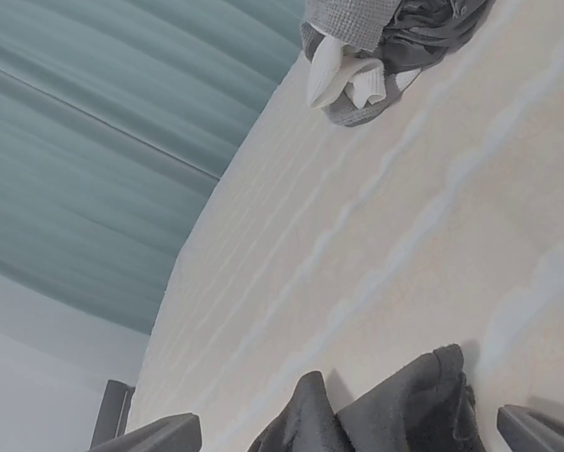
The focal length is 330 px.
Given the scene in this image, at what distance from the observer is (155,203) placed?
73.41 inches

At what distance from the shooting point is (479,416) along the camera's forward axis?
9.0 centimetres

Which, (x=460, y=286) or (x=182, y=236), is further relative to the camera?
(x=182, y=236)

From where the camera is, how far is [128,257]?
2.108 metres

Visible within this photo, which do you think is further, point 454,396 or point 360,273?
point 360,273

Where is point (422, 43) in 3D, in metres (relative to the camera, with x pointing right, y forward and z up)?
(0.099, 0.212, 0.138)

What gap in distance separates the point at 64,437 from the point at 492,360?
268.5cm

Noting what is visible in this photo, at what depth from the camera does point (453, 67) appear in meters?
0.203

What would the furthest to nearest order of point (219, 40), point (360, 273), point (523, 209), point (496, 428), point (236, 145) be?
point (236, 145)
point (219, 40)
point (360, 273)
point (523, 209)
point (496, 428)

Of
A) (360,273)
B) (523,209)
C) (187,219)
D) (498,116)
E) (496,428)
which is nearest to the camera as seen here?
(496,428)

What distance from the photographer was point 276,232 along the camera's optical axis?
381mm

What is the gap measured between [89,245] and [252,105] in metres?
1.400

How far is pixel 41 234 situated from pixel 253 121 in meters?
1.595

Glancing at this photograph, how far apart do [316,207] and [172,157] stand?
1.555 metres

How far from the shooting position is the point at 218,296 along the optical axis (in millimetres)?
504

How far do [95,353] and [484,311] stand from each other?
2758 millimetres

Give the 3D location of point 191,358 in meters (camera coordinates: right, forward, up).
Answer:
(-0.153, 0.505, -0.211)

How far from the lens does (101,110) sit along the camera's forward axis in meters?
1.541

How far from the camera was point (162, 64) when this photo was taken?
1431mm

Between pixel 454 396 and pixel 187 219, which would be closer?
pixel 454 396

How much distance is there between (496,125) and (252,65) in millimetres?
1484

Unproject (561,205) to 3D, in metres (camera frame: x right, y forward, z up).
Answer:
(0.104, 0.095, 0.010)

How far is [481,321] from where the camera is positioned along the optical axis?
0.108m
